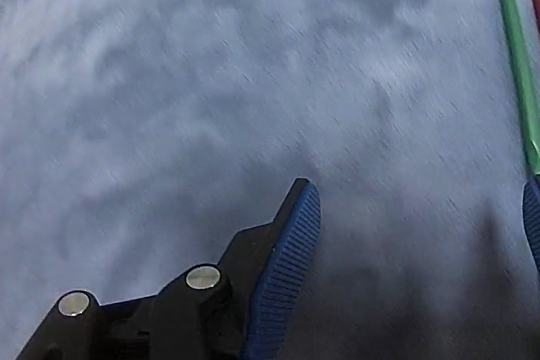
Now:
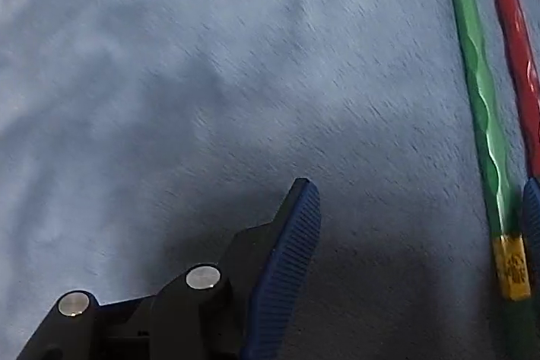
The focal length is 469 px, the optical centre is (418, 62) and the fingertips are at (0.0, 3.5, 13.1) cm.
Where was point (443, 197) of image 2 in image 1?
[505, 276]
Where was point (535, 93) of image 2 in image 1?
out of view
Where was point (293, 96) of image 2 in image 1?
[382, 188]
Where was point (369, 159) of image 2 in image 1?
[445, 243]
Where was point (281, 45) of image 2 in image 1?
[372, 144]
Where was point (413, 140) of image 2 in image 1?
[483, 229]
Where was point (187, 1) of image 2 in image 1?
[285, 99]
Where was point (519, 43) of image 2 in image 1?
out of view
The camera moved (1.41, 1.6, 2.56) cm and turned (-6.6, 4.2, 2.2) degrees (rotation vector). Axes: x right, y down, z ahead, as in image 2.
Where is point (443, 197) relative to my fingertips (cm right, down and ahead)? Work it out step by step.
In image 1: (505, 276)
Lens distortion: too large to triangulate
Depth ≈ 12.9 cm
Right of the camera = (x − centre x) × depth / focal length = (443 − 418) × 12.9 / 469 = 0.7 cm
Down from the camera = (y − centre y) × depth / focal length = (197 − 62) × 12.9 / 469 = 3.7 cm
Offset = (right, down, depth) − fingertips = (0.7, 3.7, 12.9) − (0.0, 3.5, 13.1) = (0.7, 0.2, -0.2) cm
Between the fingers? yes
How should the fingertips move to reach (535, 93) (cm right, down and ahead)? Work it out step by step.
In image 1: out of view, so can't triangulate
Depth ≈ 14.1 cm
Right of the camera = (x − centre x) × depth / focal length = (535 − 418) × 14.1 / 469 = 3.5 cm
Down from the camera = (y − centre y) × depth / focal length = (93 − 62) × 14.1 / 469 = 0.9 cm
Offset = (right, down, depth) − fingertips = (3.5, 0.9, 14.1) − (0.0, 3.5, 13.1) = (3.5, -2.6, 1.0) cm
Between the fingers? no
